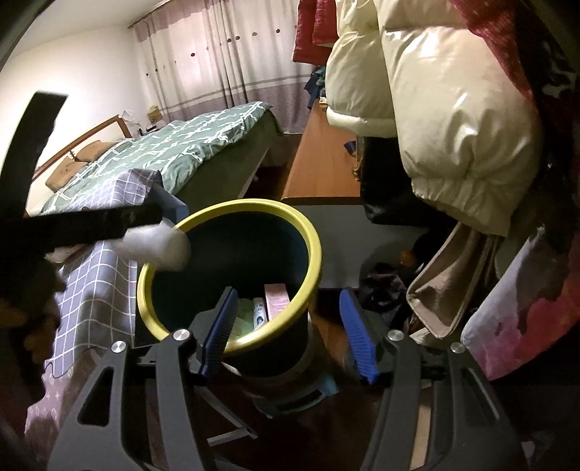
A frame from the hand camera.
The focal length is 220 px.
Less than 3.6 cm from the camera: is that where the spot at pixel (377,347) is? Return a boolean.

False

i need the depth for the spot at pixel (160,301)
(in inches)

~10.0 in

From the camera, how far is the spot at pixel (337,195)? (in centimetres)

~53.2 cm

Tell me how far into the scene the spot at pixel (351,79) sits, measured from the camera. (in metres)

~0.179 m

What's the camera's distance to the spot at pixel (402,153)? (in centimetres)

~13.0 cm

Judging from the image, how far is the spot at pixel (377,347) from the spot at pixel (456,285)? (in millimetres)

~152 mm

